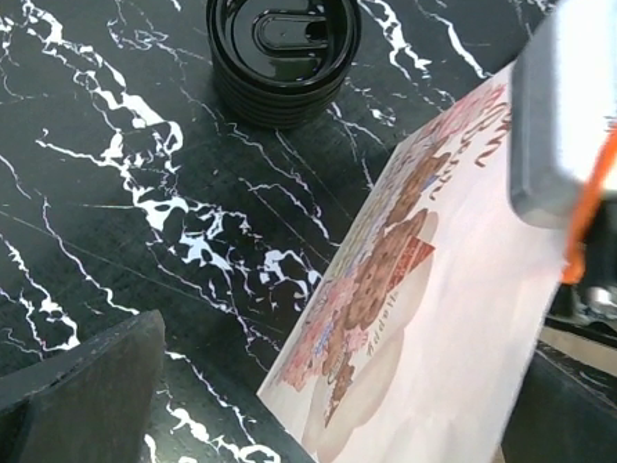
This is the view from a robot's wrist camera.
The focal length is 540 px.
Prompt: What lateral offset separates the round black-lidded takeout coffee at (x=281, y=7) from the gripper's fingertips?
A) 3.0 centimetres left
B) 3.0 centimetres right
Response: A)

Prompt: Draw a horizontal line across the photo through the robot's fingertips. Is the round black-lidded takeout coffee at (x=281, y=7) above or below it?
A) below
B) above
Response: B)

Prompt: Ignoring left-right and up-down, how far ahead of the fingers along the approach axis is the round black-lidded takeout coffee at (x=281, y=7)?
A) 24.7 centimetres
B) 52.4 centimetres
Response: A)

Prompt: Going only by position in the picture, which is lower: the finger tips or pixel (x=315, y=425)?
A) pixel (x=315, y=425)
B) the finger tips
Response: A)

